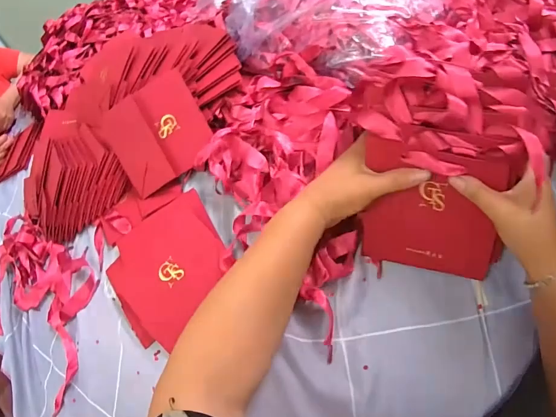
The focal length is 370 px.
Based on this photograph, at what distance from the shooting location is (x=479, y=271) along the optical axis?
1.126 feet

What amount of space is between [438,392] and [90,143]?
59.8cm

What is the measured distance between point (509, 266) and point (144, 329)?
444 mm

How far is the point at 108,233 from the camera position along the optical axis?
521 millimetres

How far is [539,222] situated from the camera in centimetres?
26.2

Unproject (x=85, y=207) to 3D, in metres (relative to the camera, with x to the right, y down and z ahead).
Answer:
(-0.307, -0.007, 0.535)

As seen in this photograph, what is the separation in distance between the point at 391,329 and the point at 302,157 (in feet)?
0.760

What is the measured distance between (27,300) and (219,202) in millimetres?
380

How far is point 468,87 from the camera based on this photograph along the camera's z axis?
28.0 cm

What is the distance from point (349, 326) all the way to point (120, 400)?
1.007 ft

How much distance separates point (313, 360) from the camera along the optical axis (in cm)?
36.9

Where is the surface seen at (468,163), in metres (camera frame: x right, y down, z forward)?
(0.168, -0.043, 0.299)

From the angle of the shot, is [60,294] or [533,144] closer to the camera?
[533,144]

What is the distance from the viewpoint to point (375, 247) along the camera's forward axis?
15.77 inches

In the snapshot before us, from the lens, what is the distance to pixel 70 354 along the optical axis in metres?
0.450

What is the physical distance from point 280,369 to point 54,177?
45.6cm

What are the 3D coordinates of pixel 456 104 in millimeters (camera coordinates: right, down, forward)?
(144, -88, 272)

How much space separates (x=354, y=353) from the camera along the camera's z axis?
361 millimetres

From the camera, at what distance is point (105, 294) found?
48.0 centimetres
